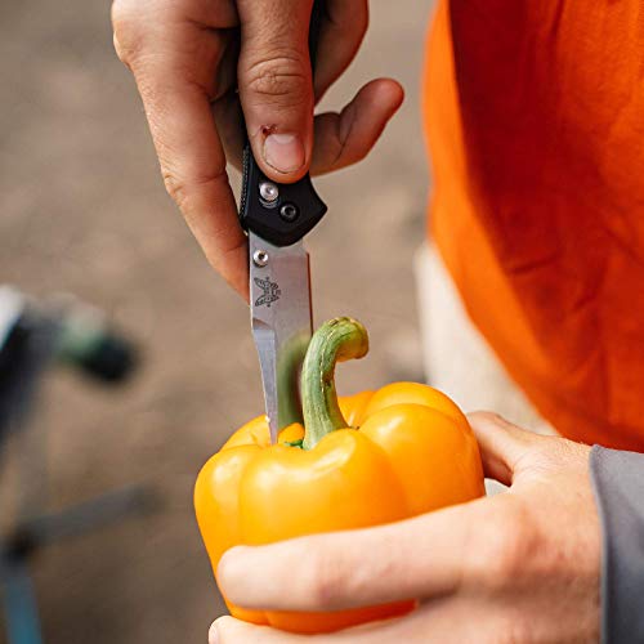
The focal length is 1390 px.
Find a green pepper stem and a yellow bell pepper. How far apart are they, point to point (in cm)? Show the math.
Green pepper stem: pixel (323, 375), depth ≈ 40.9 cm
Yellow bell pepper: pixel (336, 470), depth ≈ 37.8 cm
Difference across the image ≈ 2.5 cm
Depth difference = 40.9 − 37.8 = 3.1 cm
Distance = √(difference across the image² + depth difference²) = √(2.5² + 3.1²) = 4.0 cm
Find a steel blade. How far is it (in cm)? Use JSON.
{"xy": [280, 323], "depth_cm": 42.5}
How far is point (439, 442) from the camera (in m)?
0.389
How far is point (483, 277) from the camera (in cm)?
50.5
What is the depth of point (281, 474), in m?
0.382
